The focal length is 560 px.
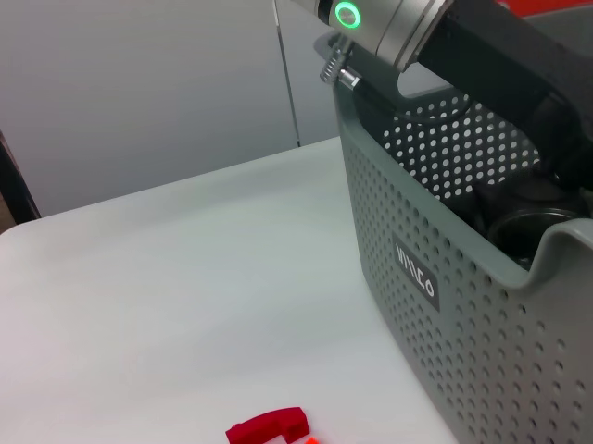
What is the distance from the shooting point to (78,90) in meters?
0.724

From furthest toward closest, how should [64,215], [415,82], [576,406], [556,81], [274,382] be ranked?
[415,82]
[64,215]
[274,382]
[556,81]
[576,406]

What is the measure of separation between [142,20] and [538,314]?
63.4 centimetres

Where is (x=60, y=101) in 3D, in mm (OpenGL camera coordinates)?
(-310, 159, -728)

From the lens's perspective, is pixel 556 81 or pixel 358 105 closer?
pixel 556 81

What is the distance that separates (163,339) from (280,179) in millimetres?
261

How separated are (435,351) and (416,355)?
0.124 ft

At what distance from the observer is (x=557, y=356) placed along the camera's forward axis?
0.635 ft

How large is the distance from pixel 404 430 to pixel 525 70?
219 mm

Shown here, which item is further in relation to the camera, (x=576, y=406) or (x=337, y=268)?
(x=337, y=268)

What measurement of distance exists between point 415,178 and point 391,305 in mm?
138

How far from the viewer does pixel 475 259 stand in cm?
20.9

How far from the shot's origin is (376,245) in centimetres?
37.0

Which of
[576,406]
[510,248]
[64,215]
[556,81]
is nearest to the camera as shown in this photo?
[576,406]

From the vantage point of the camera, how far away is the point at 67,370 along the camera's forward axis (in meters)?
0.434

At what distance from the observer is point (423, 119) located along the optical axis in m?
0.445

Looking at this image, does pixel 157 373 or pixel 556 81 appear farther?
pixel 157 373

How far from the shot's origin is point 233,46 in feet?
2.382

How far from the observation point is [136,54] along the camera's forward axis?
71.1 centimetres

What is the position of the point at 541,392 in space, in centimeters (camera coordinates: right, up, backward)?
(8.9, -6.3, -21.1)

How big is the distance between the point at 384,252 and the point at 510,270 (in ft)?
0.503

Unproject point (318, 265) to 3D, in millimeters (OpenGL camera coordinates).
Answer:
(14, -36, -494)

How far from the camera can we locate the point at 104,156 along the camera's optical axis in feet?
2.540
